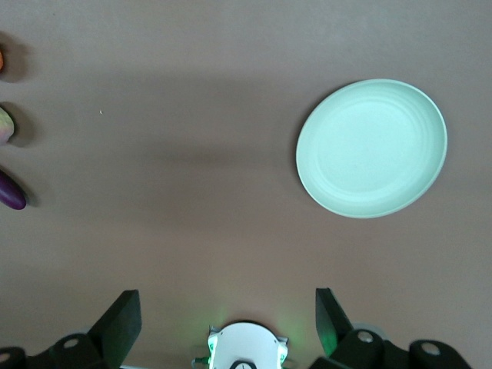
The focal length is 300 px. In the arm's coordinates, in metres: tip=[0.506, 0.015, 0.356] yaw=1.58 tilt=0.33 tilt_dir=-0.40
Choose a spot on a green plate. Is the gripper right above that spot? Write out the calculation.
Green plate: at (373, 141)
Going straight down, the gripper lands at: (268, 134)
Gap right in the picture: about 0.169 m
Gap up in the picture: about -0.009 m
Picture right, in the arm's axes = (cos(yaw), sin(yaw)) = (cos(1.58), sin(1.58)) = (-0.009, 1.000)
Picture up, in the arm's axes = (-sin(yaw), cos(yaw)) = (-1.000, -0.009)
Move = gap right * picture right + gap up * picture up = 0.169 * (-0.009, 1.000) + (-0.009) * (-1.000, -0.009) = (0.007, 0.169) m
New position = tip + move = (0.506, 0.015) + (0.007, 0.169) = (0.513, 0.184) m
Length of the move = sqrt(0.007^2 + 0.169^2) = 0.169 m
Lined up (within 0.02 m)? 0.169 >= 0.02, so no
